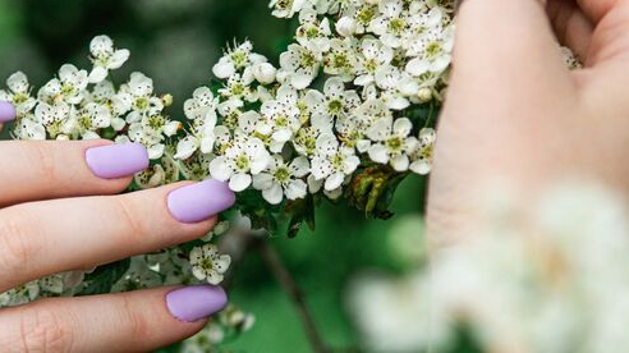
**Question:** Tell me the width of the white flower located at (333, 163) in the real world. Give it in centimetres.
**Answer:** 1.6

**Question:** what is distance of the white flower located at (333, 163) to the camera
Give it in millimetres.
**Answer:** 352

